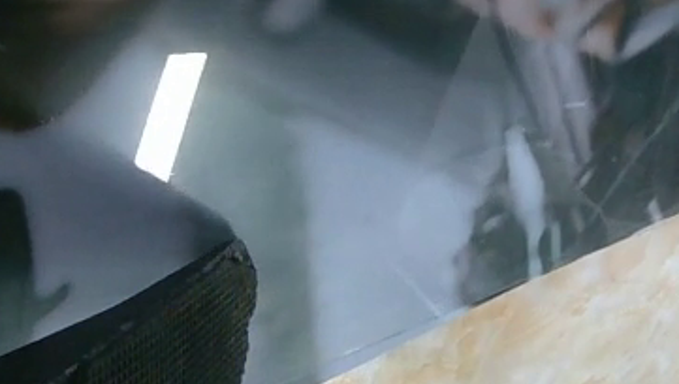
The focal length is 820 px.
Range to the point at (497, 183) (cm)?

Looks like 18.7 centimetres.

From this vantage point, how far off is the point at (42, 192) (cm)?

Around 13.3 centimetres.

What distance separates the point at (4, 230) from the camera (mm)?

Close to 134 millimetres.

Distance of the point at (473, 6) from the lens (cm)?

The point at (473, 6) sits about 15.6 centimetres away.

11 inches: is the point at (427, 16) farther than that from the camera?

nope

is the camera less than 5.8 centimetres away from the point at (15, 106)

nope

